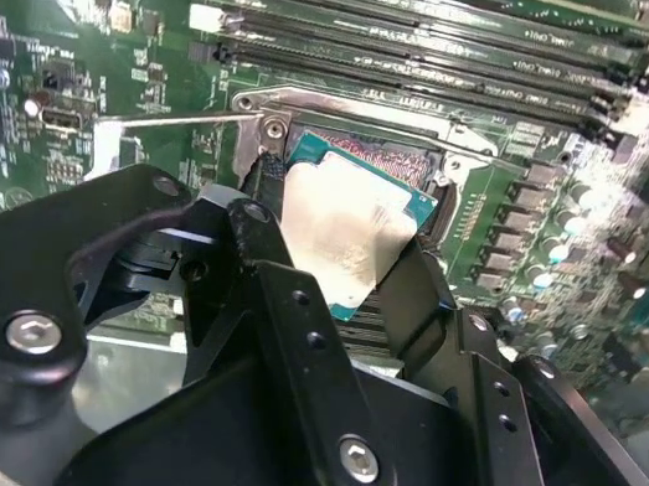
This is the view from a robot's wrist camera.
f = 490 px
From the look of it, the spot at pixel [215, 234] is 10.6cm from the camera.
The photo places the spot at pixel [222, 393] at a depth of 6.9cm.
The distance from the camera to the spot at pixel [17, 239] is 7.0cm.
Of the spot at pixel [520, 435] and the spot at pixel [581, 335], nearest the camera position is the spot at pixel [520, 435].
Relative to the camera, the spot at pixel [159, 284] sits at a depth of 10.1cm.
